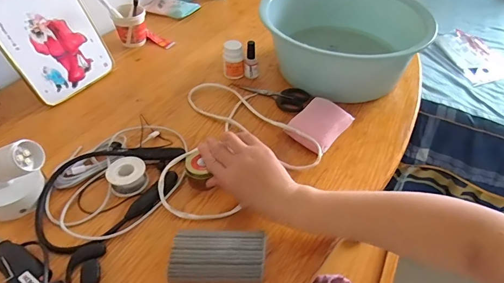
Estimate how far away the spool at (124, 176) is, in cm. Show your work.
Opposite edges: (105, 176), (148, 176)
True size ≈ 6.1 cm
Size in the image = 148 - 105 = 43 px
Focal length ≈ 360 px
Depth = focal length · true size / size in the image = 360 · 6.1 / 43 = 51.1 cm
